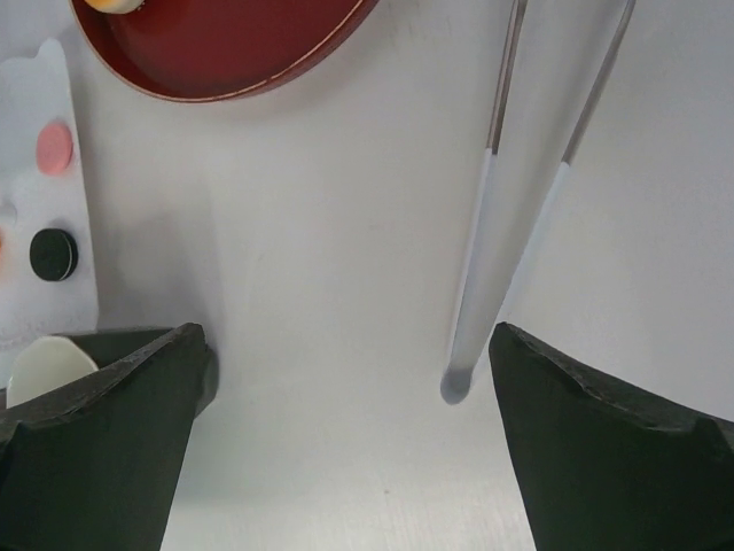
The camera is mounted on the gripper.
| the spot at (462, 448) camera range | 30.1 centimetres |
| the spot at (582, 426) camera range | 9.2 centimetres |
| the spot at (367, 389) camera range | 32.3 centimetres |
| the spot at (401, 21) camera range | 31.2 centimetres |
